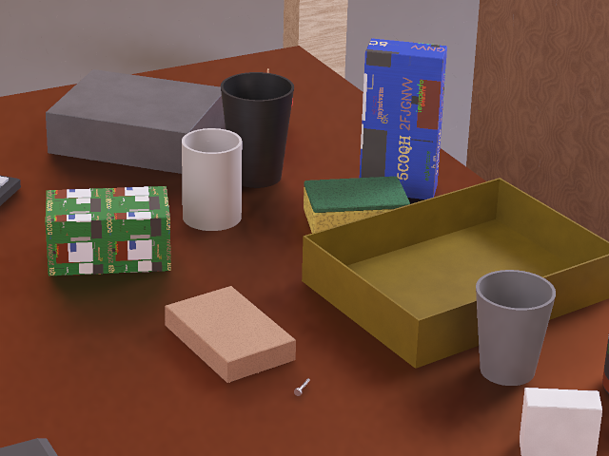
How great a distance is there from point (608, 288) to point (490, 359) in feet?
0.688

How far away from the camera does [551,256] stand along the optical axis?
5.538ft

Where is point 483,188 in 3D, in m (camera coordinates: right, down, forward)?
(0.196, -0.043, 1.730)

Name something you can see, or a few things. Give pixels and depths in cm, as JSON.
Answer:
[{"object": "mug", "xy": [211, 179], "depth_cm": 169.7}, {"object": "box", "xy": [559, 423], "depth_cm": 135.3}]

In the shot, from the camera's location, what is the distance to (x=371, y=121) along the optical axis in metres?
1.773

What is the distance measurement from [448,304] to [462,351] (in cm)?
8.4

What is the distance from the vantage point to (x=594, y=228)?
2207mm

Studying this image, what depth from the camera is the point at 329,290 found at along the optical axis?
1.592 m

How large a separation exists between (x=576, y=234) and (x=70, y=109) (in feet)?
2.024

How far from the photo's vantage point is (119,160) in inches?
73.34

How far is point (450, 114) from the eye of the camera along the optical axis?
3.682 meters

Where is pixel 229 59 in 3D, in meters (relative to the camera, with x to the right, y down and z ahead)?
(-0.102, -0.231, 2.164)

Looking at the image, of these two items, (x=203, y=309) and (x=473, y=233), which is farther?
(x=473, y=233)

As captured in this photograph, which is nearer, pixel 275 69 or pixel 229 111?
pixel 229 111

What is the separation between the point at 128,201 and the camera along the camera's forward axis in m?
1.643

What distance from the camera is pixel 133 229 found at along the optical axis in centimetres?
161.7

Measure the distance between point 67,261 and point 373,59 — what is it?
15.89 inches

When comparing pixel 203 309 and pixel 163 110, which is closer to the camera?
pixel 203 309
